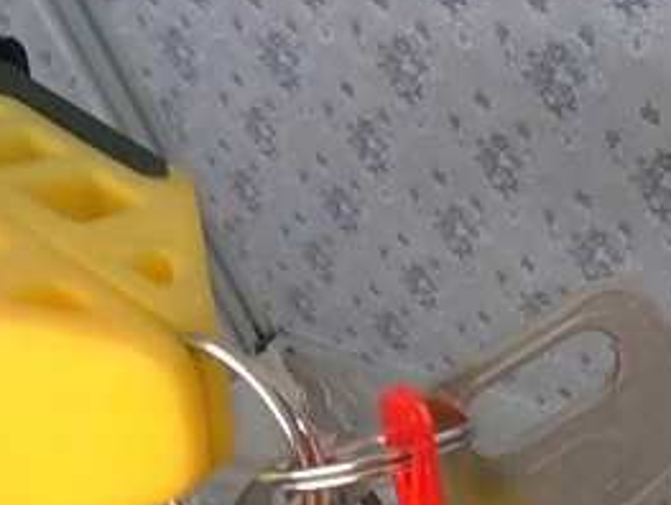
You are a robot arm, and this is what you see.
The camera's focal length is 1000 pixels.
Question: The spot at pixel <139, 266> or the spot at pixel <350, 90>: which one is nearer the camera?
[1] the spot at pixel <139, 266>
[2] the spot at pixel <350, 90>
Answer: 1

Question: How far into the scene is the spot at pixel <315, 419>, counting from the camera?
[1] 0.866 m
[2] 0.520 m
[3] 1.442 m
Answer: 1

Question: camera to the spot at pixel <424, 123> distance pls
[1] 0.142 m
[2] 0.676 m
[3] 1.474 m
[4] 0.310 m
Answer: 2

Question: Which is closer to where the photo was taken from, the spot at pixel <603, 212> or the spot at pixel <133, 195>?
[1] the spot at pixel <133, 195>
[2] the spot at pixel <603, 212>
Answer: 1

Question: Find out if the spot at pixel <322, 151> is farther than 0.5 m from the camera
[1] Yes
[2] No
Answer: 1

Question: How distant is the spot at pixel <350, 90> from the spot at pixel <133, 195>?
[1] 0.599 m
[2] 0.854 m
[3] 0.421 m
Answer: 1

